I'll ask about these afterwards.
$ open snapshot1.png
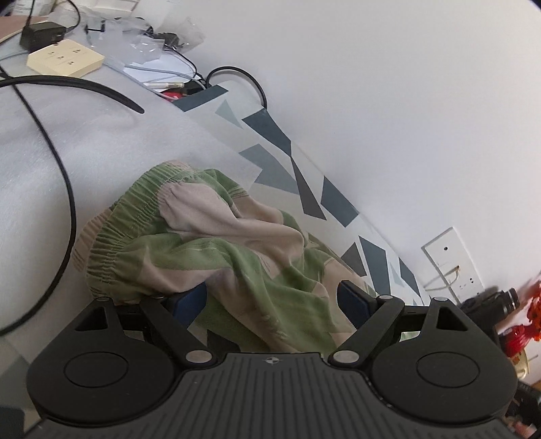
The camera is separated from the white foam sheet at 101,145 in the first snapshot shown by 185 mm.
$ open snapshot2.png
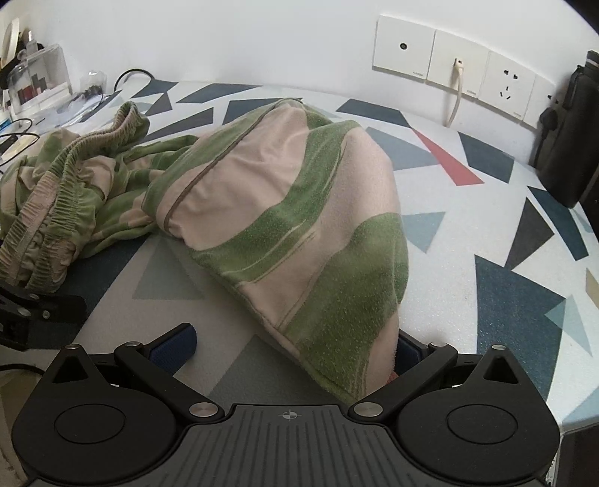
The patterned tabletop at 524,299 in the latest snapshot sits 162 mm from the camera.
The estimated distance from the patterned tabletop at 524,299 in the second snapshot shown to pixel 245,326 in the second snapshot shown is 215 mm.
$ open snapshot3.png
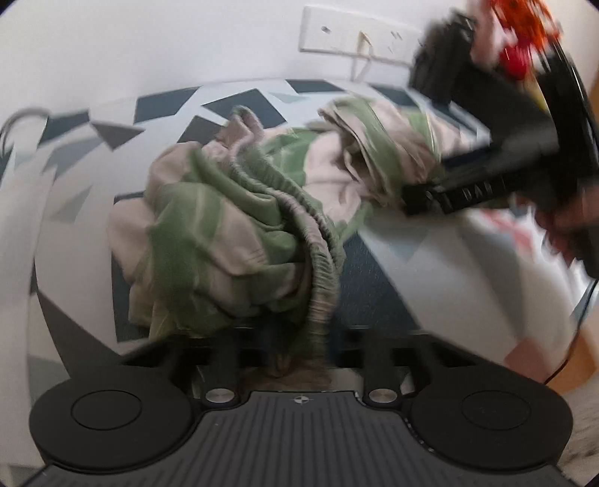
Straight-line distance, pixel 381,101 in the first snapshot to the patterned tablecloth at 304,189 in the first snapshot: 230 mm.
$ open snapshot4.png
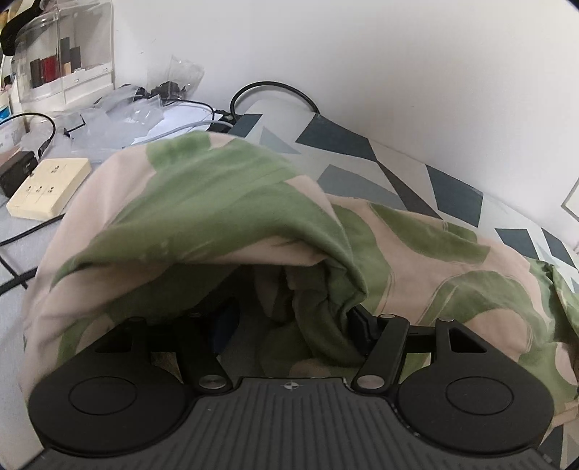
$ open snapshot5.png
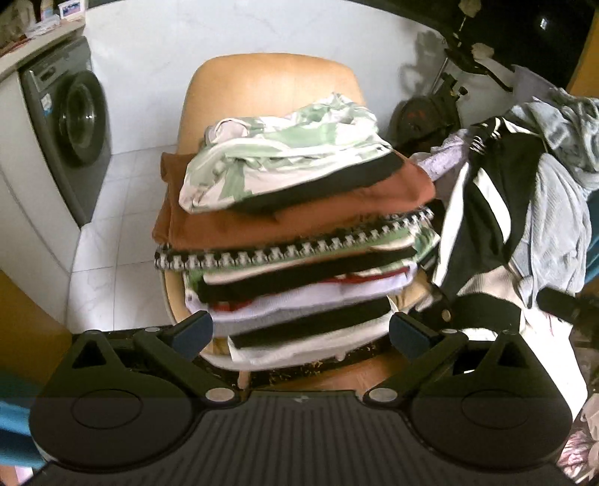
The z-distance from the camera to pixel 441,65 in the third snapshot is 468 mm.
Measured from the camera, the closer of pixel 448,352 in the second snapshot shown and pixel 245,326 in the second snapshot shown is pixel 448,352 in the second snapshot shown.
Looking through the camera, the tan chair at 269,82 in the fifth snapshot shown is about 508 mm away.
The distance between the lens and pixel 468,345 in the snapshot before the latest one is 74 mm.
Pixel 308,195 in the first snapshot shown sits 394 mm from the camera.
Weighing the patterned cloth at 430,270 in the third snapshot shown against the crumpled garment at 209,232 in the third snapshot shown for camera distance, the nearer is the crumpled garment.
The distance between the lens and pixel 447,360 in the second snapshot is 75 mm.
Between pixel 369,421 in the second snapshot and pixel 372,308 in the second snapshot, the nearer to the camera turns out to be pixel 369,421 in the second snapshot.
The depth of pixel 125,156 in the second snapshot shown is 226 mm.
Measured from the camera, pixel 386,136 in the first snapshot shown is 433 mm away.
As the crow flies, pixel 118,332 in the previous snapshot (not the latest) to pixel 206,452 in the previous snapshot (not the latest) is 59 mm.
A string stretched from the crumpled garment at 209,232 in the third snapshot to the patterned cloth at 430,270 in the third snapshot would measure 190 mm.
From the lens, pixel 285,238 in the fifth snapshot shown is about 380 mm away.
